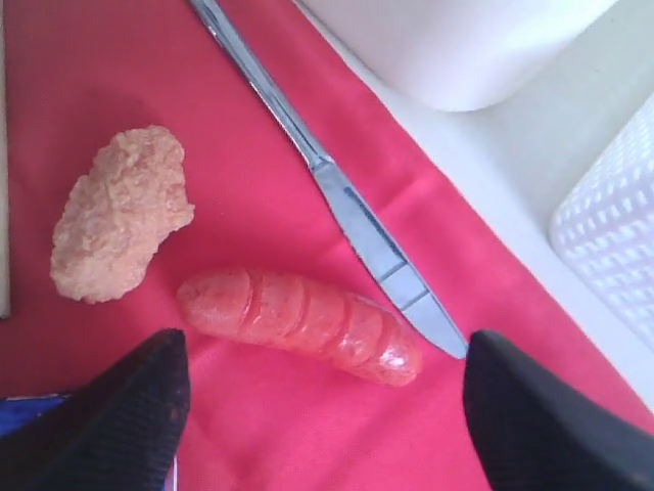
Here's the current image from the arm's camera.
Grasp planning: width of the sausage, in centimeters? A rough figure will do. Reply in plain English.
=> I'd estimate 3 cm.
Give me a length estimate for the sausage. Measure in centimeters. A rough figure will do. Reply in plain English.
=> Around 9 cm long.
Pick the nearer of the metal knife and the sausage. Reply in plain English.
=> Should be the sausage.
